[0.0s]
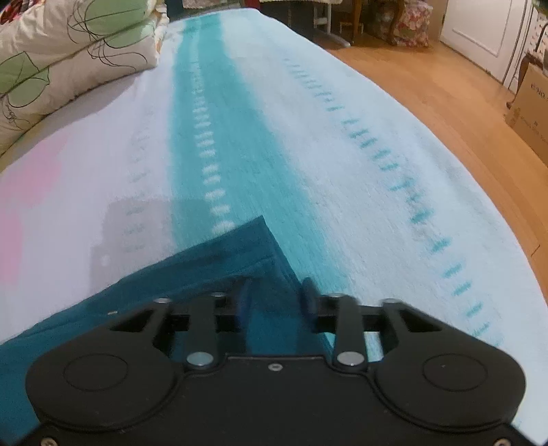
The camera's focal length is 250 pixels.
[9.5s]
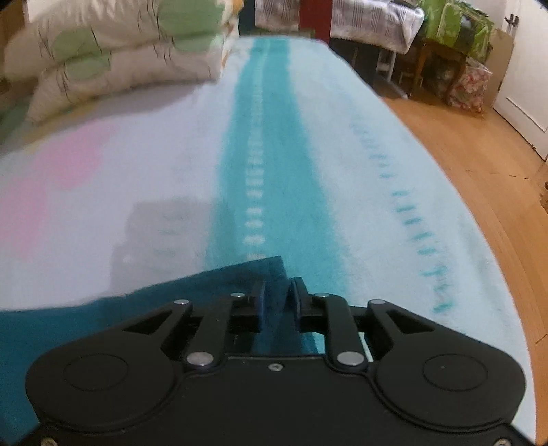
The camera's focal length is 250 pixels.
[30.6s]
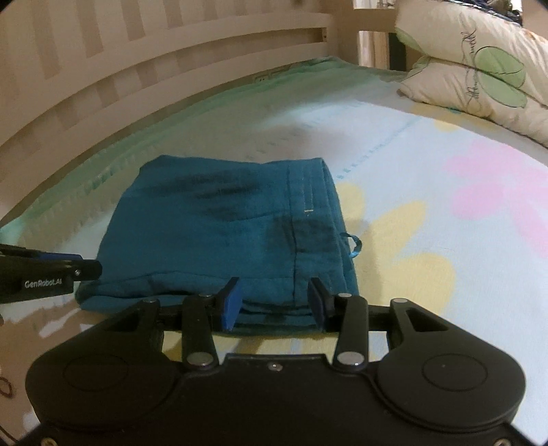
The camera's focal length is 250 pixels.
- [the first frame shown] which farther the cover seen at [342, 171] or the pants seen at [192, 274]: The cover.
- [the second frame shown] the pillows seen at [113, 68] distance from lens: 36.8 centimetres.
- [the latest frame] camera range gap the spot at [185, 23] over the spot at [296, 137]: 10.4 centimetres.
